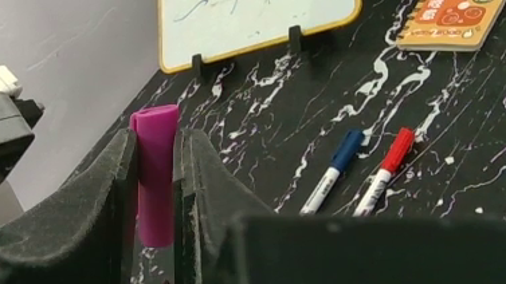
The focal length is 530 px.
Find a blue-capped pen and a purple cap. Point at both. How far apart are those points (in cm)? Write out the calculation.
Blue-capped pen: pixel (352, 142), depth ≈ 44.4 cm
Purple cap: pixel (155, 125), depth ≈ 14.3 cm
Difference in the image plane ≈ 15.3 cm
Depth difference = 44.4 − 14.3 = 30.1 cm
Distance = √(difference in the image plane² + depth difference²) = √(15.3² + 30.1²) = 33.8 cm
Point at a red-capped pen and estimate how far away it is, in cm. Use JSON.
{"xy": [403, 142], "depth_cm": 40.8}
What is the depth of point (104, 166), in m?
0.11
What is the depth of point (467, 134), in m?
0.39
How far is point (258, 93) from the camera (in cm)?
60.2
